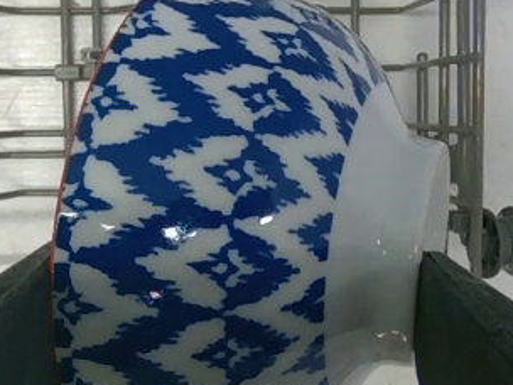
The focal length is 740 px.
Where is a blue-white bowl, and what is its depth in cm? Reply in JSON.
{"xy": [253, 200], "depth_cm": 11.4}
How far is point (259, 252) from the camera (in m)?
0.114
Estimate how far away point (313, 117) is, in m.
0.122
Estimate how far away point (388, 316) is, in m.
0.132
